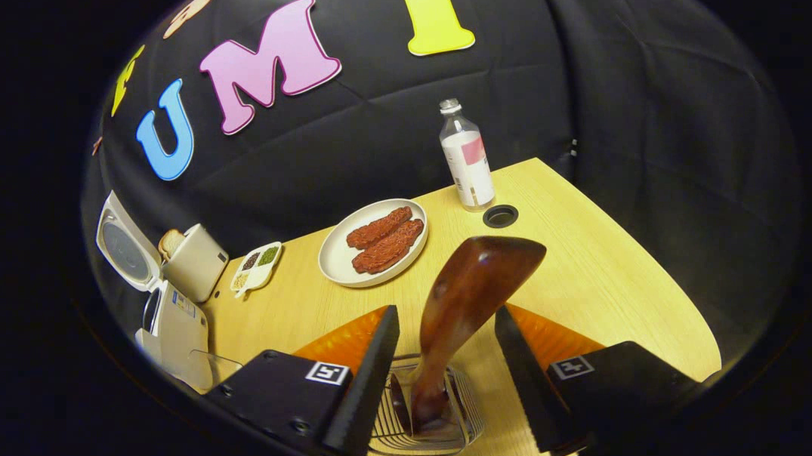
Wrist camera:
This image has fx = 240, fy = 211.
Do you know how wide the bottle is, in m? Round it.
Roughly 0.06 m
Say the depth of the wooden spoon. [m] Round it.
Roughly 0.07 m
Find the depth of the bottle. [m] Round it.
Roughly 0.32 m
